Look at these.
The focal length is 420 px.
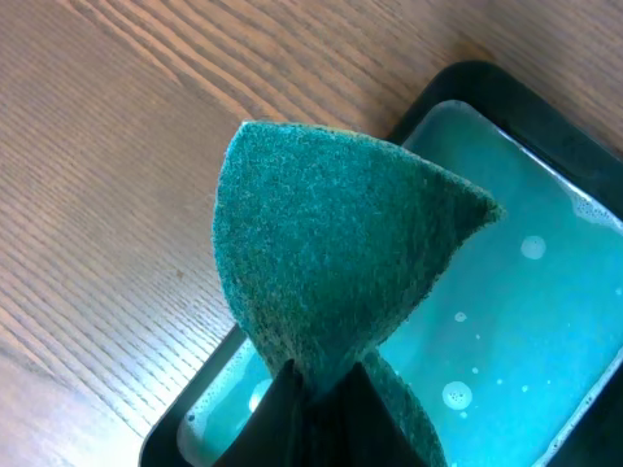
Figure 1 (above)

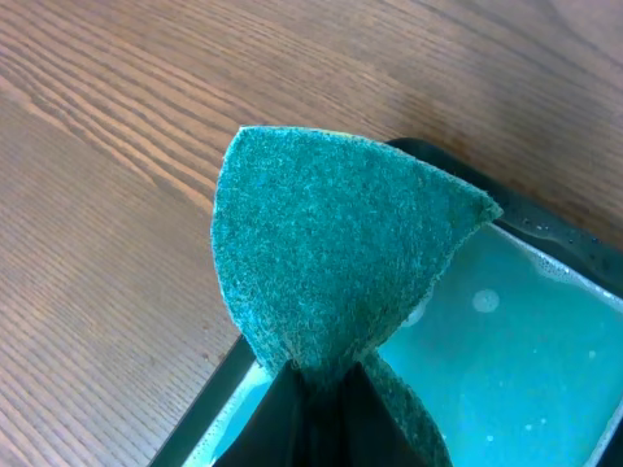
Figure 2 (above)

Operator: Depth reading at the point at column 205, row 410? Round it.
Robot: 23 centimeters.
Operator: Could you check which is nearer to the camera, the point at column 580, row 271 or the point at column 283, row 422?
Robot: The point at column 283, row 422.
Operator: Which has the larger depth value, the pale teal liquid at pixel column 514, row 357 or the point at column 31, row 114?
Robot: The point at column 31, row 114.
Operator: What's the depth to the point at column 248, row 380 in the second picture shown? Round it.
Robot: 24 centimeters.
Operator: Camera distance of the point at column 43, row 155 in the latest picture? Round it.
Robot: 30 centimeters.
